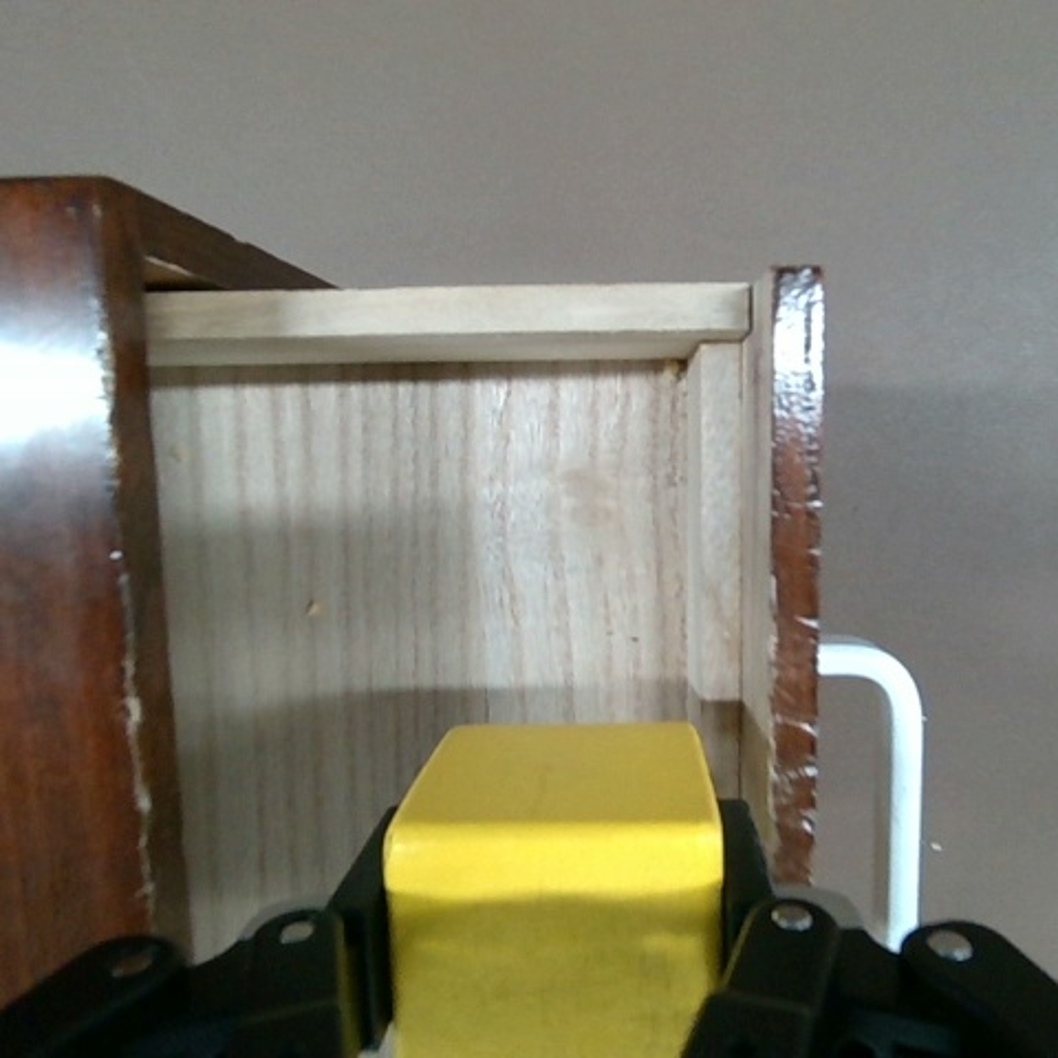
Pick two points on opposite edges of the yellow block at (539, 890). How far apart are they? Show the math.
Physical size ≈ 5.0 cm
Endpoints: (384, 890), (721, 890)
Apparent size = 721 - 384 = 337 px
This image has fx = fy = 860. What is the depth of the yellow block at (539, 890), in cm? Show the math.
Depth = focal length * physical size / apparent size = 860 * 5.0 / 337 = 12.8 cm
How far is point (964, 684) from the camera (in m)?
0.345
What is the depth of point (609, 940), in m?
0.125
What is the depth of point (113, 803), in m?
0.140
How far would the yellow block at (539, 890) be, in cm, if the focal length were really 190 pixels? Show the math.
Depth = focal length * physical size / apparent size = 190 * 5.0 / 337 = 2.8 cm
